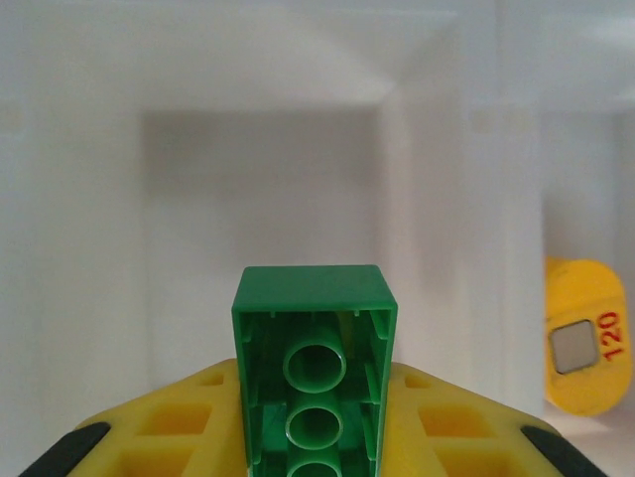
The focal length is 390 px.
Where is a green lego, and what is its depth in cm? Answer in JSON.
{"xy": [314, 327], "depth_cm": 7.9}
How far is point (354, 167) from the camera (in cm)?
17.0
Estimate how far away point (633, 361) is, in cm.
15.3
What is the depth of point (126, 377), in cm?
16.0
